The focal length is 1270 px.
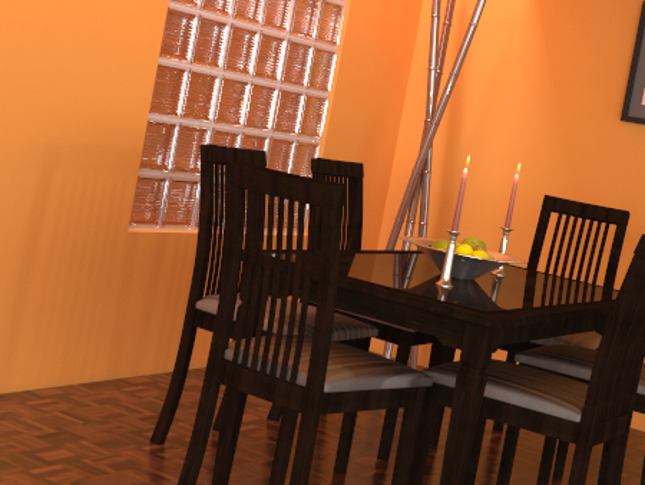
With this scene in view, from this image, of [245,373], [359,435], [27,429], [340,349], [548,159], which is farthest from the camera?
[548,159]

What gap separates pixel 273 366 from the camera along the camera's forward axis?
2.66 meters

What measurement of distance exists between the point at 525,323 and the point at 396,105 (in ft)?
8.25

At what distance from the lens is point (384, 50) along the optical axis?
5.05 metres

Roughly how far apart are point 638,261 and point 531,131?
2.31 metres

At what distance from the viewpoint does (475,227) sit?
5.13 metres

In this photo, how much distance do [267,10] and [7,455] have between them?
1906 millimetres

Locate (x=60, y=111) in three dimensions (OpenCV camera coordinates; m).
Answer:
(-0.73, -0.37, 3.51)

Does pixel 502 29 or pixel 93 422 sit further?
pixel 502 29

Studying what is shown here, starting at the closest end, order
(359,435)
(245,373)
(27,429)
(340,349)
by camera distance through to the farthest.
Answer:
(245,373)
(340,349)
(27,429)
(359,435)

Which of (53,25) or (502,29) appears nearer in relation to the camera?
(53,25)

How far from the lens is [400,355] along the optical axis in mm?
3638

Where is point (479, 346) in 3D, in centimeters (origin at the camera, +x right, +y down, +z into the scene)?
(33, 22, 275)

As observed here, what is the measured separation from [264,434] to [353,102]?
1.66 meters

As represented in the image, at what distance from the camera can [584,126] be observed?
16.1 ft

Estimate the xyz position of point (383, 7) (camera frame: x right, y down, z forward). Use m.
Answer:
(0.24, -0.92, 4.97)

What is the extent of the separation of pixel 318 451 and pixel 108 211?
938 mm

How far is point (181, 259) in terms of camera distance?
4.16m

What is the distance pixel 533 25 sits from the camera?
501cm

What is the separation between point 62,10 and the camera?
3431 mm

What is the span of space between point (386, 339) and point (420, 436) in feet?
2.37

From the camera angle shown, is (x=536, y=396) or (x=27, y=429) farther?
(x=27, y=429)

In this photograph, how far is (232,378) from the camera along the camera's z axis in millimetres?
2716
